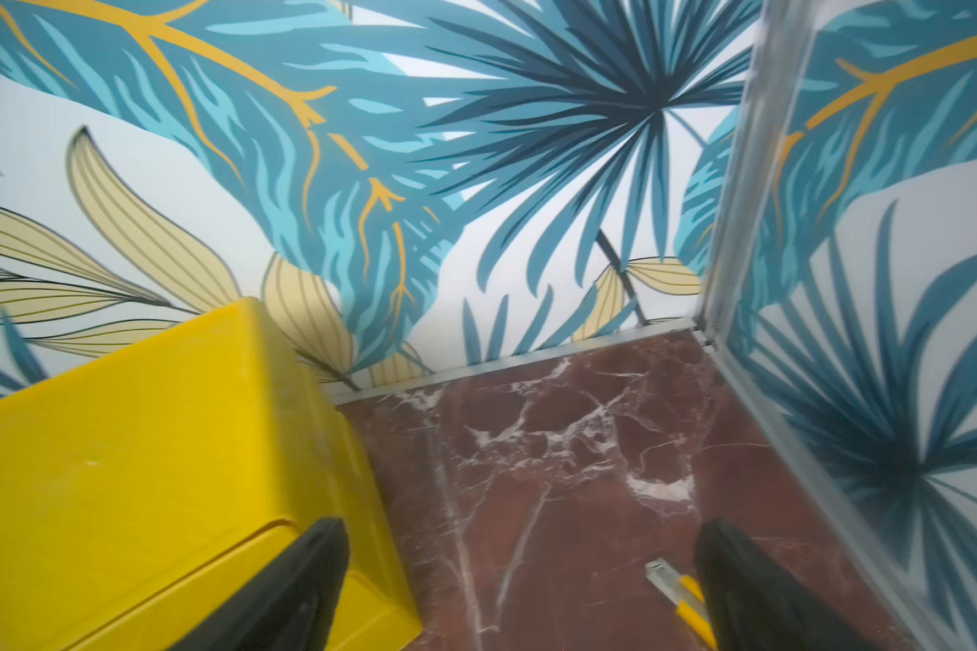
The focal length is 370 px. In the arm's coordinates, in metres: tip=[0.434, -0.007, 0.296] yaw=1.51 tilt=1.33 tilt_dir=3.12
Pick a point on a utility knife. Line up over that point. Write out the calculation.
Utility knife: at (688, 606)
Spot straight below the gripper: below the picture
Error right in the picture: about 0.096 m
Error up in the picture: about 0.051 m
Picture right, in the arm's axes = (cos(yaw), sin(yaw)) = (cos(1.51), sin(1.51)) = (0.061, 0.998)
Picture up, in the arm's axes = (-sin(yaw), cos(yaw)) = (-0.998, 0.061)
Move = error right * picture right + error up * picture up = 0.096 * (0.061, 0.998) + 0.051 * (-0.998, 0.061) = (-0.045, 0.099) m
Target = tip + move = (0.434, -0.007) + (-0.045, 0.099) = (0.389, 0.092) m
Distance to move = sqrt((-0.045)^2 + 0.099^2) = 0.109 m
Lined up before moving (within 0.02 m)? 0.109 >= 0.02, so no
